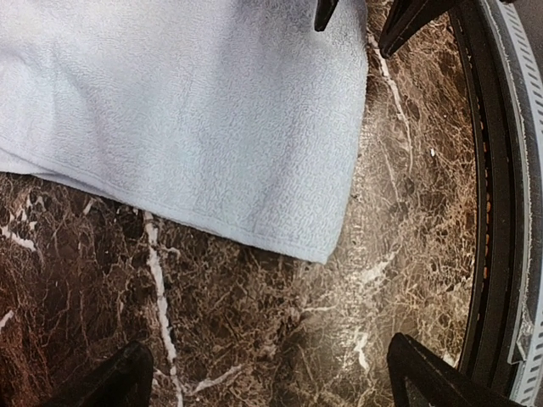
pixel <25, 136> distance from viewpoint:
14.2 cm
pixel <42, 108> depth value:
14.5 cm
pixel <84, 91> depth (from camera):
14.5 cm
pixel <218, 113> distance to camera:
15.0 cm
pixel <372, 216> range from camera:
16.3 cm
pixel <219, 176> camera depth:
14.9 cm
